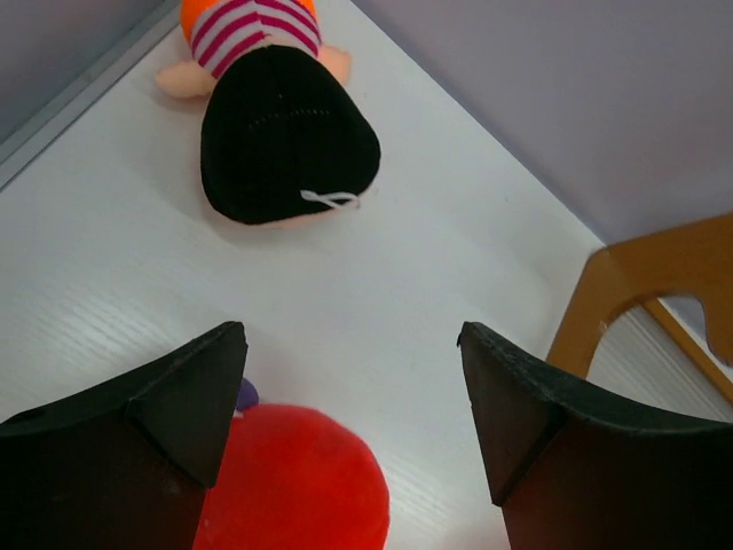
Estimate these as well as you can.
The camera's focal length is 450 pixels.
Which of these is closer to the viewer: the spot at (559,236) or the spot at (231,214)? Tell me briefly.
the spot at (231,214)

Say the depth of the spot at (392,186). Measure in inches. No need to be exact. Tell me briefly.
15 inches from the camera.

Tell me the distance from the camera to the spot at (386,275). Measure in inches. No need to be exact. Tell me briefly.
Estimated at 14 inches.

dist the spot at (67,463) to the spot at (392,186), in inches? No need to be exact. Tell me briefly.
approx 13 inches

